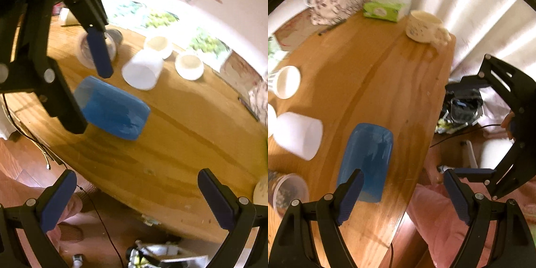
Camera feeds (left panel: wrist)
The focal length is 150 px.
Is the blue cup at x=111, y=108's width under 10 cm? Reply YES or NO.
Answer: YES.
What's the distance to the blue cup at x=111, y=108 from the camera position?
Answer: 17.5 cm.
